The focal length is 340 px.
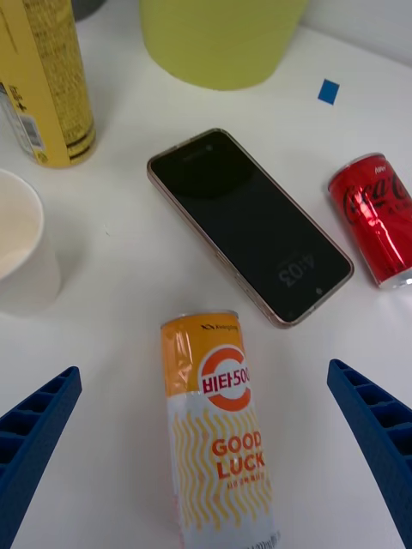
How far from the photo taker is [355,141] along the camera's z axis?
0.353 m

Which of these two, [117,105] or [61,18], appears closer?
[61,18]

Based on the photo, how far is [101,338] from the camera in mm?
236

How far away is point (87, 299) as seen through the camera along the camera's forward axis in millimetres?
245

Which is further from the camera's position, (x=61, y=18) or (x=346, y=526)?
(x=346, y=526)

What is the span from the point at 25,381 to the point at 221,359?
0.132 m

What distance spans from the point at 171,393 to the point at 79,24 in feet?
1.304

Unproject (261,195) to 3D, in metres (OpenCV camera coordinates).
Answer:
(0.043, -0.061, 0.257)

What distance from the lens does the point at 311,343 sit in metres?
0.258

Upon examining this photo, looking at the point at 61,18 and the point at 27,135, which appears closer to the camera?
the point at 61,18

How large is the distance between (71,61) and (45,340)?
185 mm

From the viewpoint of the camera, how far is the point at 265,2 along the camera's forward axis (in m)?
0.278

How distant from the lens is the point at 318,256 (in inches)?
9.56

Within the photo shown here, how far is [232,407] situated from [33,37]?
233 millimetres

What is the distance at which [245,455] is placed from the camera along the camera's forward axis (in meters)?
0.175

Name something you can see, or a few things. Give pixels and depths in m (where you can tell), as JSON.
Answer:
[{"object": "red can", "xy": [374, 218], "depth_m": 0.263}, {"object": "small white paper cup", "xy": [22, 245]}, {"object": "dark smartphone", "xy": [247, 225], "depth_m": 0.244}, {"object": "orange-yellow can", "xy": [216, 421], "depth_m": 0.176}, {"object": "light green bin", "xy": [218, 39], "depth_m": 0.303}, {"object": "yellow bottle", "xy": [51, 82], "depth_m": 0.214}]

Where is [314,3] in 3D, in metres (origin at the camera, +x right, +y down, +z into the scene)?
(0.131, -0.326, 0.400)

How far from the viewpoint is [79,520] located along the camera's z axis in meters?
0.195
